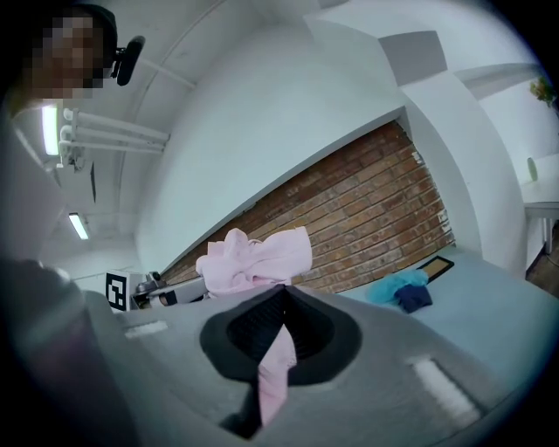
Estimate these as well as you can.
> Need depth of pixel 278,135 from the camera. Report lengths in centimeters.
Approx. 58.4 cm.
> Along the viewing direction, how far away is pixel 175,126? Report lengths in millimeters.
Approx. 1094 mm.
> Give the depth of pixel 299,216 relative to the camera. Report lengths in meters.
Approx. 0.713 m.
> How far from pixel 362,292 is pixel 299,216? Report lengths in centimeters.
Approx. 50.8 cm.
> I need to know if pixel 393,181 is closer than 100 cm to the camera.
Yes.
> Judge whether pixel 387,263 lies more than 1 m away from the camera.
No.
